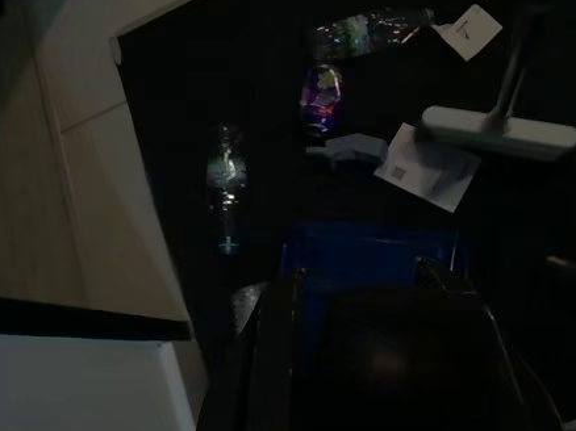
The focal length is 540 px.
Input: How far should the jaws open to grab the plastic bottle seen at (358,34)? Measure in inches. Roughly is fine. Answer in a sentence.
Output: The real width of the plastic bottle seen at (358,34) is roughly 2 in.
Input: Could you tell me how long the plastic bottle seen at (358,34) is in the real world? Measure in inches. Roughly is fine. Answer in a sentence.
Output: Lengthwise, the plastic bottle seen at (358,34) comes in at around 7 in.
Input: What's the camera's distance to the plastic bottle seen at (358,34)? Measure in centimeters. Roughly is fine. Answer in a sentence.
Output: From the viewpoint of this photo, the plastic bottle seen at (358,34) is 76 cm away.
